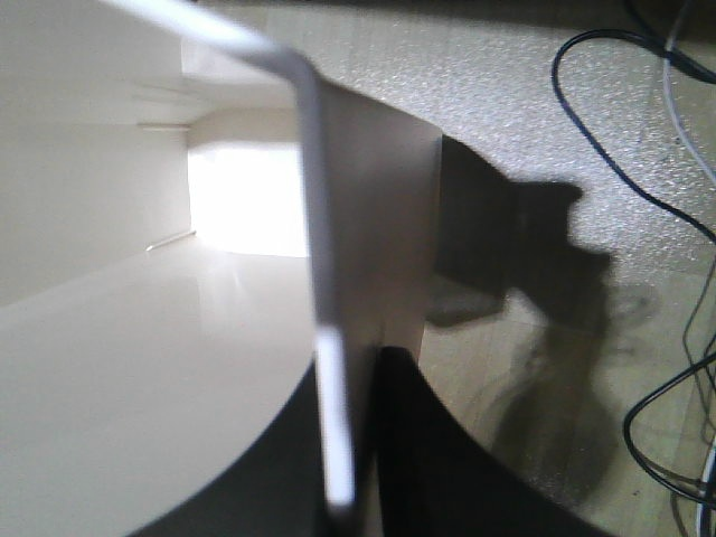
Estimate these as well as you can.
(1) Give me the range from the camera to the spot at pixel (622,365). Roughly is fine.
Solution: Approx. 71cm.
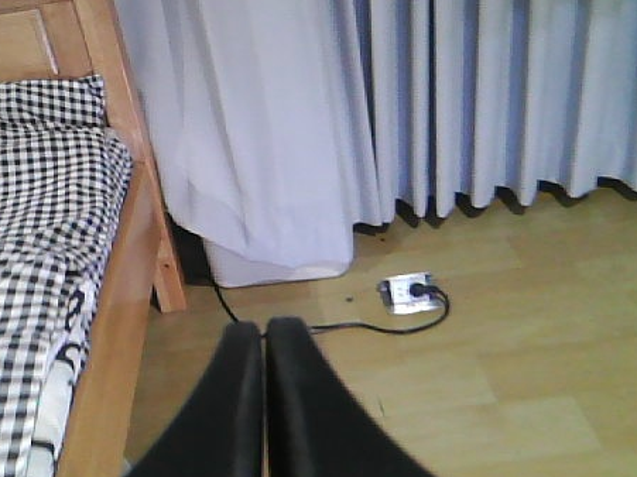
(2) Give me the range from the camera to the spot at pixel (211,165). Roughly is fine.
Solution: Approx. 147cm.
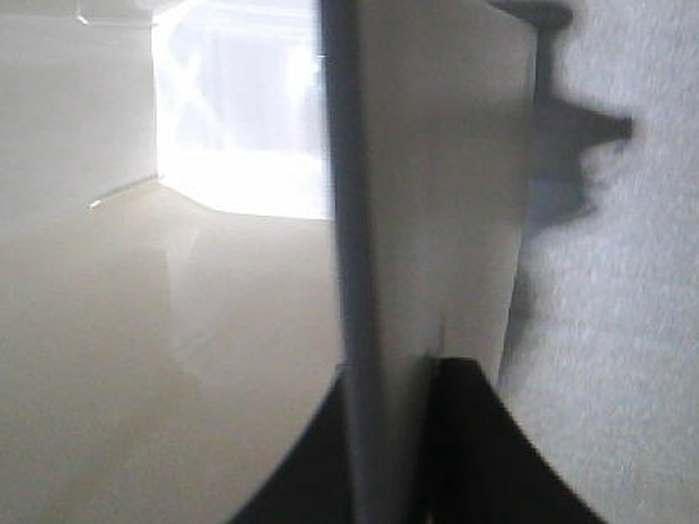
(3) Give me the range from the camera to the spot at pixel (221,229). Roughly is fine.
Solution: Approx. 53cm.
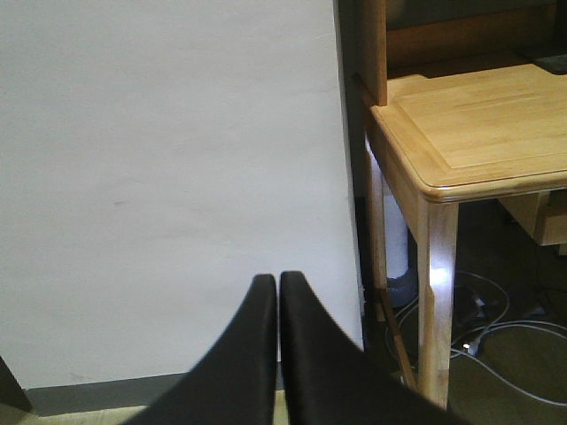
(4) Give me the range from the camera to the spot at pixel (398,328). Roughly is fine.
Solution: Approx. 113cm.
